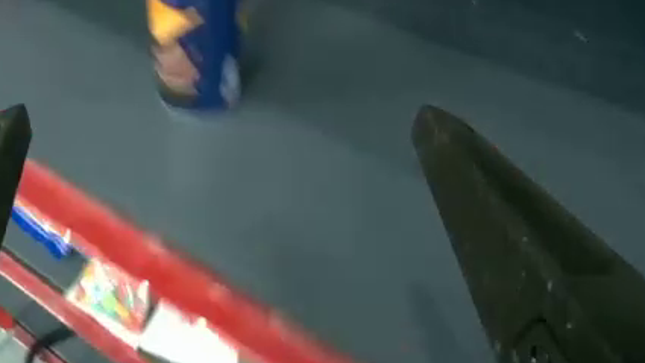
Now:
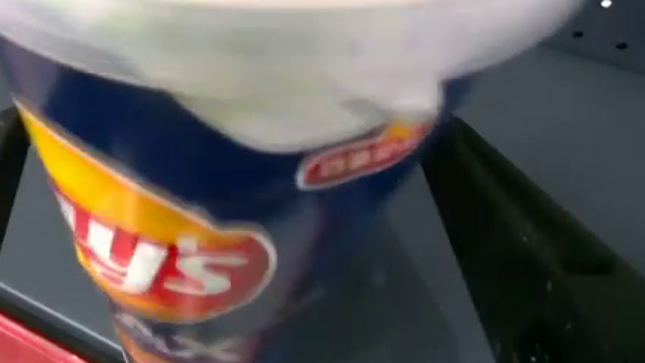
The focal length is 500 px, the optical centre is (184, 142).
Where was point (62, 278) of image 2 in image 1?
[44, 130]
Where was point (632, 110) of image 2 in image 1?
[469, 78]
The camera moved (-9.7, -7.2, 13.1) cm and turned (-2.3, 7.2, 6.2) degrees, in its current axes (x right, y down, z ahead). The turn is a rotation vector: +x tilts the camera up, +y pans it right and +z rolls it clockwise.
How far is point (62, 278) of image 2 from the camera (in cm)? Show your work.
Match in image 1: (44, 130)
Lens distortion: small
Corrected for the turn = (44, 130) rotated by (2.3, -7.2, -6.2) degrees = (-28, 128)
Disparity in y = 128 − 278 = -150 px
Pixels from centre = 128 − 142 = -14 px
Depth = (focal length × move down − pixels from centre × move ahead) / disparity = (500 × (-7.2) − (-14) × 13.1) / (-150) = (-3600 − (-183.4)) / (-150) = -3416.6 / (-150) = 22.8 cm
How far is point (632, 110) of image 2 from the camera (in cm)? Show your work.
Match in image 1: (469, 78)
Lens distortion: small
Corrected for the turn = (469, 78) rotated by (2.3, -7.2, -6.2) degrees = (384, 36)
Disparity in x = 384 − 632 = -248 px
Pixels from centre = 384 − 184 = 200 px
Depth = (focal length × move right − pixels from centre × move ahead) / disparity = (500 × (-9.7) − 200 × 13.1) / (-248) = (-4850 − 2620) / (-248) = -7470 / (-248) = 30.1 cm
